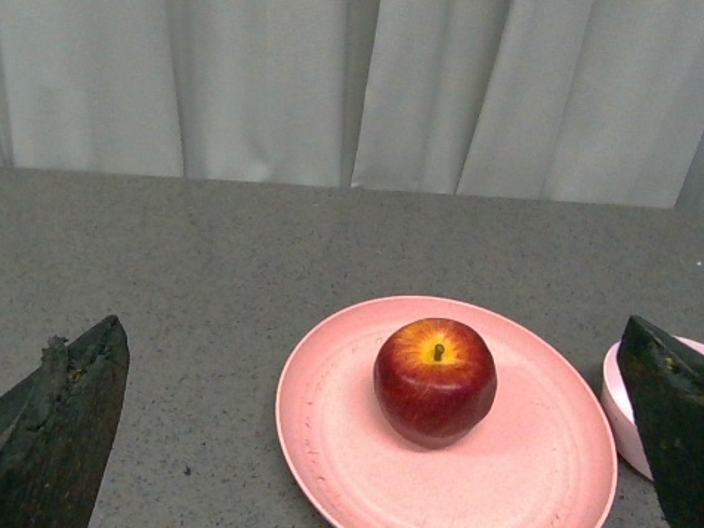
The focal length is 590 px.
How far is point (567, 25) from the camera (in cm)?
58.1
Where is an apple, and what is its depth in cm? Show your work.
Location: (434, 367)
Endpoints: (407, 324), (463, 435)
Apparent span = sqrt((463 - 407)**2 + (435 - 324)**2) = 124 px
True span ~ 7.9 cm
Distance from the camera = focal length * true span / apparent span = 590 * 7.9 / 124 = 37.6 cm
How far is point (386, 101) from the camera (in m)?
0.63
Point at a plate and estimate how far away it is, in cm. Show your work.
Location: (509, 500)
Endpoints: (278, 434), (611, 434)
Apparent span = 611 - 278 = 333 px
True span ~ 22.3 cm
Distance from the camera = focal length * true span / apparent span = 590 * 22.3 / 333 = 39.5 cm
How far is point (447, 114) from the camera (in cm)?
65.6
